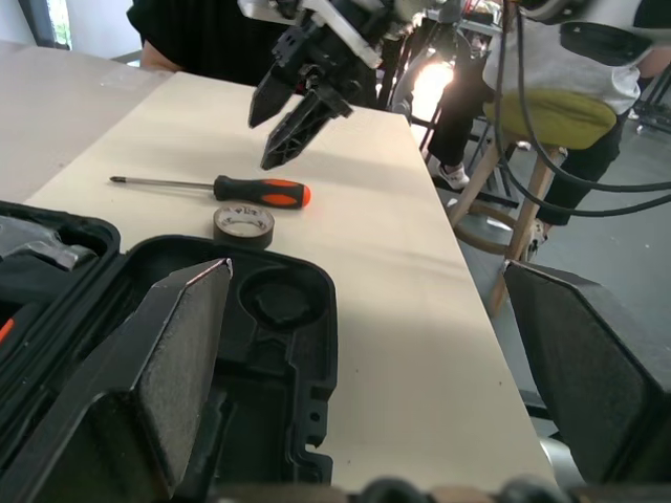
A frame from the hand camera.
camera range to the surface at [318, 41]	29.7 cm
the surface at [321, 308] range from camera	26.3 cm
the surface at [619, 30] to the surface at [318, 41] dist	19.8 cm
depth reading for the surface at [590, 290]	7.5 cm
